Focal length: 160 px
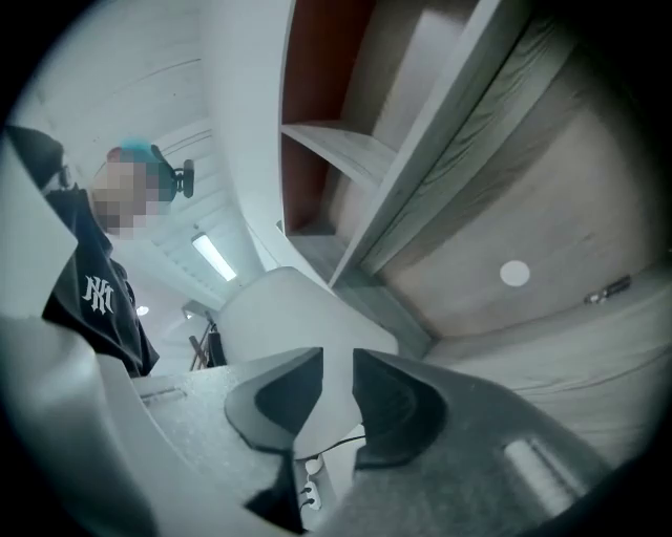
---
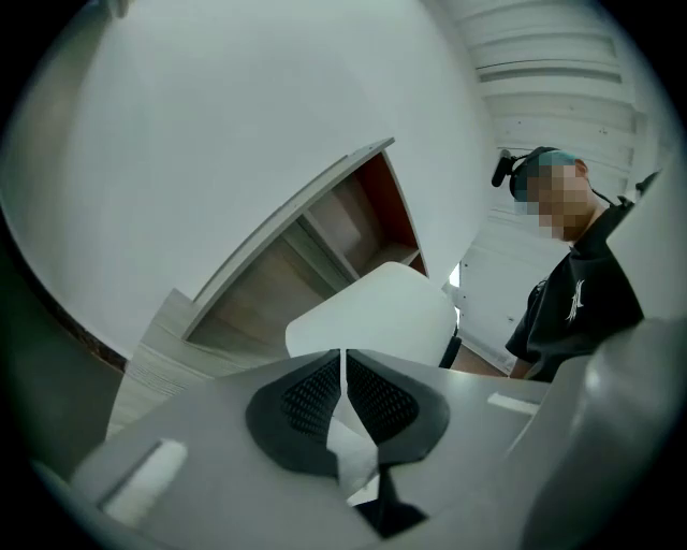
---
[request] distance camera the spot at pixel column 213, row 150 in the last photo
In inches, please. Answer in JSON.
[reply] {"result_in": 9.3}
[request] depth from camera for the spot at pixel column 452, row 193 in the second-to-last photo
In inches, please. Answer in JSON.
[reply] {"result_in": 7.4}
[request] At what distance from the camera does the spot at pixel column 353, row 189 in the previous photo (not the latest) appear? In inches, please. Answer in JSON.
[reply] {"result_in": 13.2}
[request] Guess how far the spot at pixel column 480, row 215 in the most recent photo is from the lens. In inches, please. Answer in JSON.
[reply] {"result_in": 38.4}
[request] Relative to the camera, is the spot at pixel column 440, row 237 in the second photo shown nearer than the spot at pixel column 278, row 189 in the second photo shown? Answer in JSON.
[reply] {"result": false}
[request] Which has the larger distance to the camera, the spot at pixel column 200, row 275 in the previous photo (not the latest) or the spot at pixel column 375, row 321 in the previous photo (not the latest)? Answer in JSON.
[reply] {"result": "spot at pixel column 200, row 275 in the previous photo (not the latest)"}
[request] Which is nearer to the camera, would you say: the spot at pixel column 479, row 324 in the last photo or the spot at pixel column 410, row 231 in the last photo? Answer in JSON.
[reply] {"result": "spot at pixel column 410, row 231 in the last photo"}
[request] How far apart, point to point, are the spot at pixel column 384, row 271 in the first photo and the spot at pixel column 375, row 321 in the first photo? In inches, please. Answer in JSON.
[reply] {"result_in": 5.4}
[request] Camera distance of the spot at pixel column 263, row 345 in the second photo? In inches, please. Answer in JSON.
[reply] {"result_in": 18.2}
